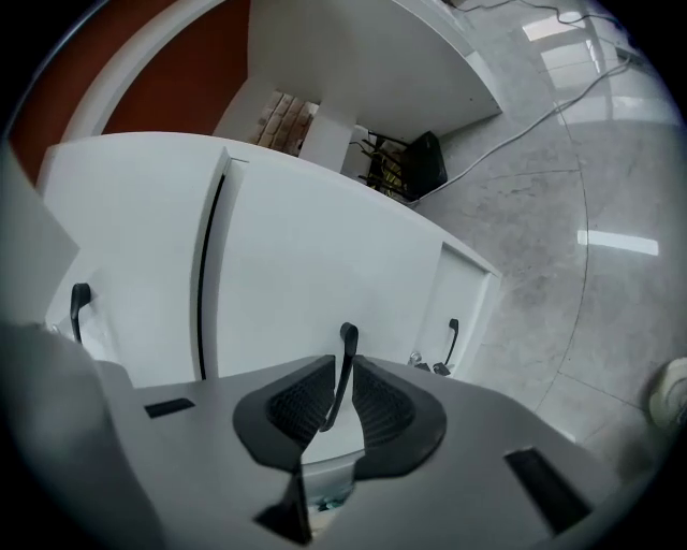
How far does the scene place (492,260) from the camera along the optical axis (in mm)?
298

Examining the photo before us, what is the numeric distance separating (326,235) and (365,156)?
0.848 metres

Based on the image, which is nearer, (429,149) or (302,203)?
(302,203)

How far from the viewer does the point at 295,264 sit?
0.306ft

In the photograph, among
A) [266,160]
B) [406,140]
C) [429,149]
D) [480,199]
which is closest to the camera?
[266,160]

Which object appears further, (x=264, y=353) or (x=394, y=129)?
(x=394, y=129)

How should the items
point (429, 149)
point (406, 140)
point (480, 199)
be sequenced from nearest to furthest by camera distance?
point (480, 199)
point (429, 149)
point (406, 140)

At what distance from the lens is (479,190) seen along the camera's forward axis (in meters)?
0.335

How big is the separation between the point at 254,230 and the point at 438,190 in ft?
1.903

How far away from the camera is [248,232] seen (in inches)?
3.17

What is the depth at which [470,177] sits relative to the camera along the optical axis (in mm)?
357

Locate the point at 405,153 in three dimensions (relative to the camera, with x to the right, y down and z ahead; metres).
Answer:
(0.259, -0.526, 0.568)

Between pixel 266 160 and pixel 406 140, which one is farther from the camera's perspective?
pixel 406 140

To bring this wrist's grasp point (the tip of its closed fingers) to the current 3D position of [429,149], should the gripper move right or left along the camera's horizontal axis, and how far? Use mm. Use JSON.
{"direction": "right", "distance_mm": 315}

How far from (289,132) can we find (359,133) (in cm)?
37.7

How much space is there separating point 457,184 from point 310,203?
0.530 metres

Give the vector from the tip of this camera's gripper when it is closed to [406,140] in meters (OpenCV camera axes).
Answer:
(0.263, -0.617, 0.422)

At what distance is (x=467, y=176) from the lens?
14.42 inches

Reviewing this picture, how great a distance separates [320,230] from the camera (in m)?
0.097

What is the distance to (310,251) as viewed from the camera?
9.6 centimetres

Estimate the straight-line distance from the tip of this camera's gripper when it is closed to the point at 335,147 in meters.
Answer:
0.607

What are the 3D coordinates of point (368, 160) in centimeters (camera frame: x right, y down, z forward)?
(12.4, -59.0, 71.6)

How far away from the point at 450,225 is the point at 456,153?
27.1 centimetres

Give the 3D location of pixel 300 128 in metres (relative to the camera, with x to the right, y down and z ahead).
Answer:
(-0.242, -0.813, 0.689)

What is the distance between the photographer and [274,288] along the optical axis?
9.0 cm

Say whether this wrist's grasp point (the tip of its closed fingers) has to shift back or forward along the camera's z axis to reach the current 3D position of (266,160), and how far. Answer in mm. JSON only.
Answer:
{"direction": "back", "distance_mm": 28}

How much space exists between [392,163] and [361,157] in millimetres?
167
